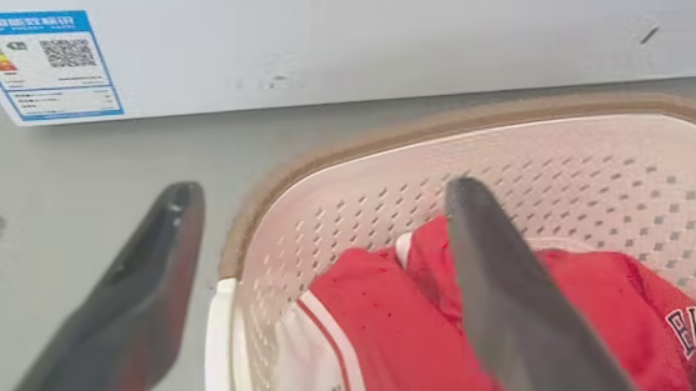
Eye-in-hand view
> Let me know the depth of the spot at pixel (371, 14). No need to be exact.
0.37m
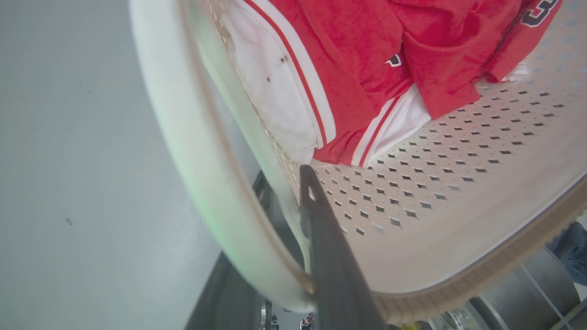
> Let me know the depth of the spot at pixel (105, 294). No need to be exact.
0.41m
